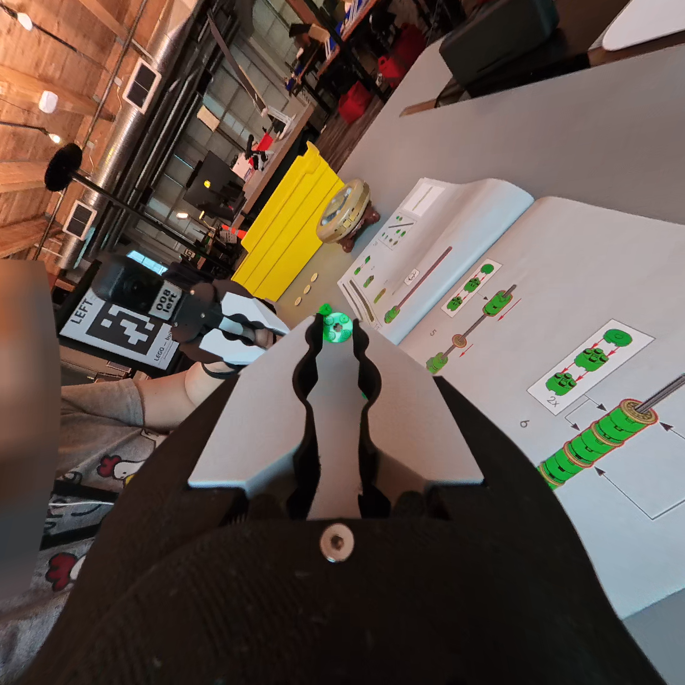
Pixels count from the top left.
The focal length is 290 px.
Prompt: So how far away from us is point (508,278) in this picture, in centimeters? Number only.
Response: 20.4

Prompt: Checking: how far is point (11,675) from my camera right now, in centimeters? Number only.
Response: 23.4

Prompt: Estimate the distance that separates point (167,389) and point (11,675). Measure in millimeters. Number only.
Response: 350

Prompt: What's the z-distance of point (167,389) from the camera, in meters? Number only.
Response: 0.526

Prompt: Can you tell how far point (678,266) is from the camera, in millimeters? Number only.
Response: 140

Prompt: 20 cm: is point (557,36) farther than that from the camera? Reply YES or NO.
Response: YES

